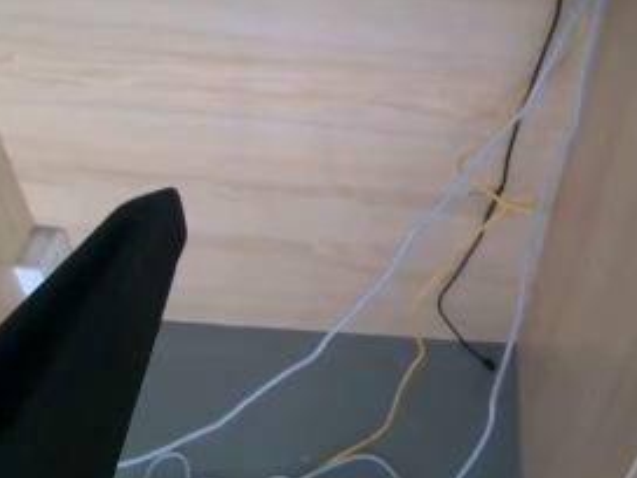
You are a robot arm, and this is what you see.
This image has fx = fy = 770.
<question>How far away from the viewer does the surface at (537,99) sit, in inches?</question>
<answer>The surface at (537,99) appears at a camera distance of 35.5 inches.</answer>
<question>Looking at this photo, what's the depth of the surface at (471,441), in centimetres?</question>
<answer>Looking through the camera, the surface at (471,441) is about 114.4 centimetres away.</answer>
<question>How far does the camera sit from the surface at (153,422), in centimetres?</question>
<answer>From the viewpoint of this photo, the surface at (153,422) is 121.1 centimetres away.</answer>
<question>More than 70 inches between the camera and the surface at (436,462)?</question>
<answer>No.</answer>
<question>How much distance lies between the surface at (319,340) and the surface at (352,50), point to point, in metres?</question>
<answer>The direct distance between the surface at (319,340) and the surface at (352,50) works out to 0.524 metres.</answer>
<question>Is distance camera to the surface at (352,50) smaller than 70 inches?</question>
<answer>Yes.</answer>
